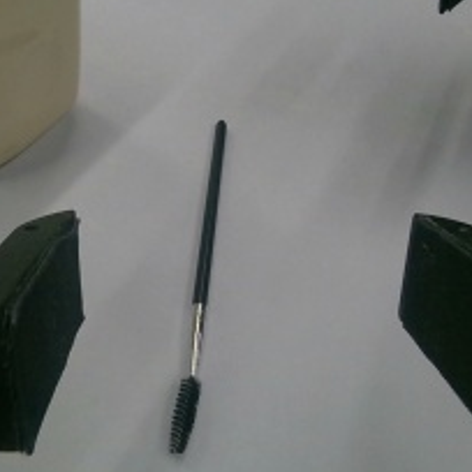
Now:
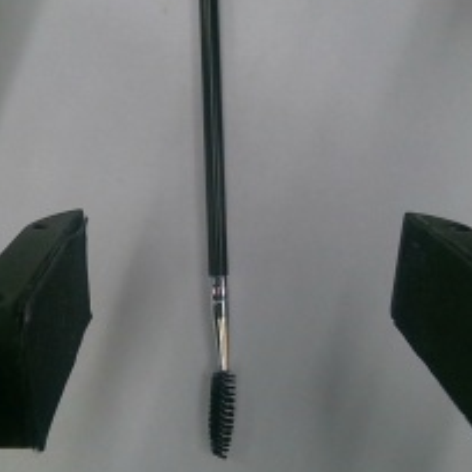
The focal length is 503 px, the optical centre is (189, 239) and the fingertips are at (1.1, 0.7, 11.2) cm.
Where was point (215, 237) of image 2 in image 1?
[202, 266]
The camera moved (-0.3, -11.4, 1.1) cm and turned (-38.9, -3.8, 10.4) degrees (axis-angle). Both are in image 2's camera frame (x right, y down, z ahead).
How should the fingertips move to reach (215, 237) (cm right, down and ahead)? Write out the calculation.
Same point in image 1: (202, 266)
Lens distortion: small
Corrected for the turn = (202, 266) rotated by (38.9, 3.8, -10.4) degrees = (212, -130)
Parallax in y = -130 - 237 = -367 px
Pixels from centre = -130 - 239 = -369 px
Depth = (focal length * move down - pixels from centre * move ahead) / parallax = (503 * (-11.4) - (-369) * 1.1) / (-367) = (-5734.2 - (-405.9)) / (-367) = -5328.3 / (-367) = 14.5 cm
Right of the camera = (x - centre x) * depth / focal length = (215 - 189) * 14.5 / 503 = 0.7 cm
Down from the camera = (y - centre y) * depth / focal length = (237 - 239) * 14.5 / 503 = -0.1 cm
Offset = (right, down, depth) - fingertips = (0.7, -0.1, 14.5) - (1.1, 0.7, 11.2) = (-0.4, -0.8, 3.3) cm
Would the fingertips close on that exact spot? no
